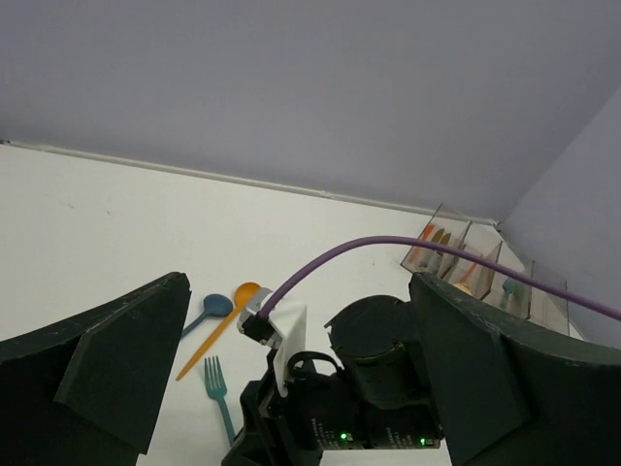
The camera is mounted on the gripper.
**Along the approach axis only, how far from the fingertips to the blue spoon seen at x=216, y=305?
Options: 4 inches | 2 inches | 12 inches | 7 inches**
7 inches

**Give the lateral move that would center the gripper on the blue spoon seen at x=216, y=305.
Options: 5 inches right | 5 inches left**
5 inches left

